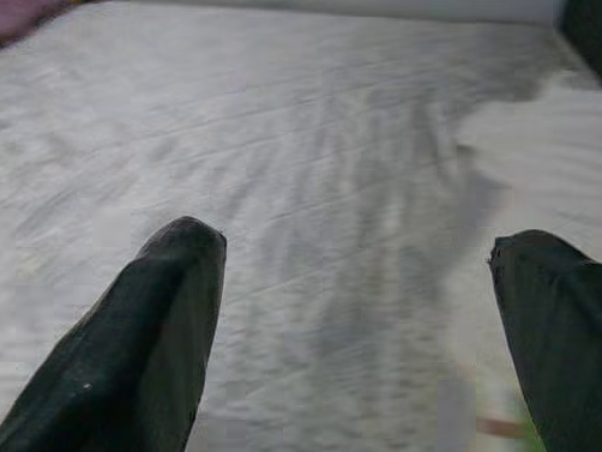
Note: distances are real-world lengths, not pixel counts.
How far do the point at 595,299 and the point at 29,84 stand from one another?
1080 mm

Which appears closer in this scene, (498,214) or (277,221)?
(498,214)

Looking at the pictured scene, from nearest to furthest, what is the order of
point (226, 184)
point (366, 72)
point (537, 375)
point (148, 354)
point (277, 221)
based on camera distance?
point (148, 354), point (537, 375), point (277, 221), point (226, 184), point (366, 72)

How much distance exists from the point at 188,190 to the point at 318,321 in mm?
281

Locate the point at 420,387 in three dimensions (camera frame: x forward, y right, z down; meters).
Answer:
(0.412, 0.102, 0.138)

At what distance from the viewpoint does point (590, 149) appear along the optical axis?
0.410m

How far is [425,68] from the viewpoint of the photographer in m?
0.990

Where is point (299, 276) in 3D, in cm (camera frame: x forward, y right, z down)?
(51.8, -0.2, 5.3)

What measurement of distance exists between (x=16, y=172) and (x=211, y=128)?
0.281 metres

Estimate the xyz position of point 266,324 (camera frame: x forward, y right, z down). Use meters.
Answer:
(0.465, -0.032, 0.093)

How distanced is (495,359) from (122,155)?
0.604 m

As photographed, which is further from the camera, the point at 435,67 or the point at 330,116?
the point at 435,67

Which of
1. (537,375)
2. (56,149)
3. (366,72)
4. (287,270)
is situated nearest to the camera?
(537,375)

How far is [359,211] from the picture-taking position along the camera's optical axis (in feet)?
1.994

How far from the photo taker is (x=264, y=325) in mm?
464

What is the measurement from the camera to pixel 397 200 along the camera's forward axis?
62.6 centimetres

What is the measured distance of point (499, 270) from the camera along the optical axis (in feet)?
0.330

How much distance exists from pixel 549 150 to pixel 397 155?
29.8 centimetres

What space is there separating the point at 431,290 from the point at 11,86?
2.866 ft

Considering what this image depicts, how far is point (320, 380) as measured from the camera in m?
0.417

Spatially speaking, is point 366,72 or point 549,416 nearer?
point 549,416

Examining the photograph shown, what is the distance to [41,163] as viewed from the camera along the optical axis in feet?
2.327

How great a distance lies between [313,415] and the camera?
392 mm
